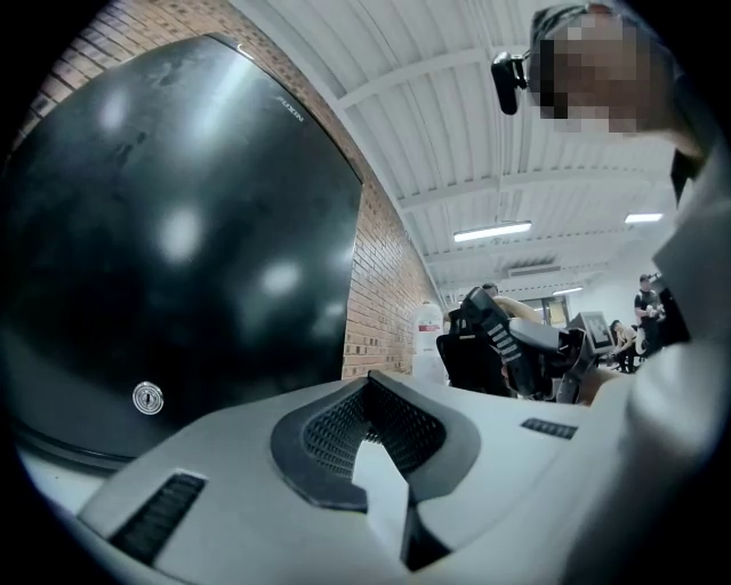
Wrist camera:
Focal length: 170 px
What's the distance from my viewpoint to the point at x=393, y=190?
around 203 centimetres
farther from camera: the point at x=438, y=216 or the point at x=343, y=262?
the point at x=438, y=216
How far apart are the point at x=337, y=291 and the point at x=338, y=259 in real space, point to point?
around 4 centimetres
